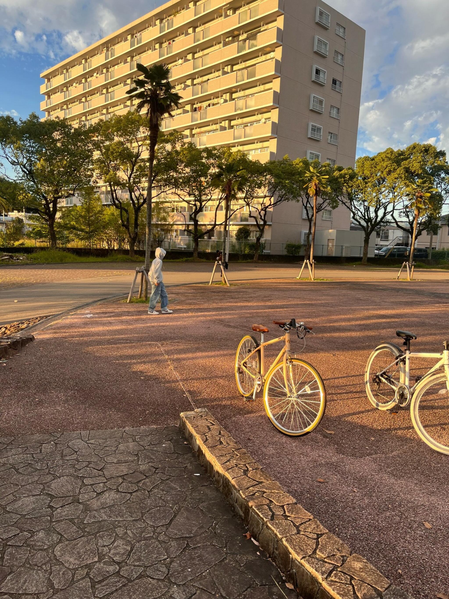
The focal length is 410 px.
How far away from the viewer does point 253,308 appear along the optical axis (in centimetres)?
1138

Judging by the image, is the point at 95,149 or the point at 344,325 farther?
the point at 95,149

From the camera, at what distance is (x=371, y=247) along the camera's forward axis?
160 ft

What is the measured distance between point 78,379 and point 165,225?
148 feet

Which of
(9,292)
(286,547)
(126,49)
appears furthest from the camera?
(126,49)

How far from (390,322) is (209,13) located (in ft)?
165

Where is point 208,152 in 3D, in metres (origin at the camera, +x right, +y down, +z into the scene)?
(-1.41, -13.05, 36.59)

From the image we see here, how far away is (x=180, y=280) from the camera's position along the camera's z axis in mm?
19328

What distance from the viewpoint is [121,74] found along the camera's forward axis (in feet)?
192

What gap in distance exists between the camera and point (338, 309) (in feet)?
38.7

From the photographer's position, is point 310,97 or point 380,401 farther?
point 310,97

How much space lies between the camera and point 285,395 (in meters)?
4.76

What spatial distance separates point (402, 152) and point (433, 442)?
4335 centimetres

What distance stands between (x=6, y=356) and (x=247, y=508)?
5.16 m

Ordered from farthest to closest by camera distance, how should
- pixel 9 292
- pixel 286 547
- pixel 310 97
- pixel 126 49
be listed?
pixel 126 49
pixel 310 97
pixel 9 292
pixel 286 547

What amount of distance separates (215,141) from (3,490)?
156ft

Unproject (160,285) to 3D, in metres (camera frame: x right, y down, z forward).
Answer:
(-1.61, -0.35, 10.40)

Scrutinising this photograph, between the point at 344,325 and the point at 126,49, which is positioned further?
the point at 126,49

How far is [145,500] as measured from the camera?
2.87 metres

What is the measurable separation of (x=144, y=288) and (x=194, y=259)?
2589cm

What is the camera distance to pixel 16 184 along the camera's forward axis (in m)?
31.6

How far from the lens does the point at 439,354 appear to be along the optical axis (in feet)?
12.5

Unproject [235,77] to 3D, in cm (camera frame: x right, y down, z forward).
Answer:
(123, -2420, 4503)
